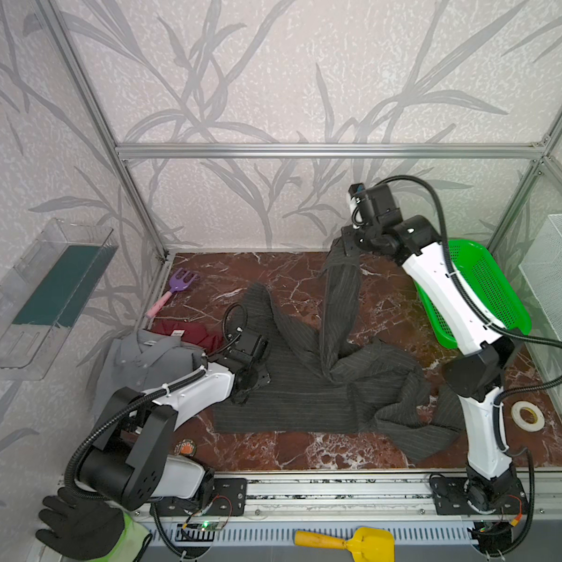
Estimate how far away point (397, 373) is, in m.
0.906
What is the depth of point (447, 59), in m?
0.821
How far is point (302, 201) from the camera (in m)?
1.135
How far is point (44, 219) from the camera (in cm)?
75.0
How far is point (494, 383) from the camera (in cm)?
59.3
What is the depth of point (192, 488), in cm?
62.9
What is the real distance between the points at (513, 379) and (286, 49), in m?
1.021
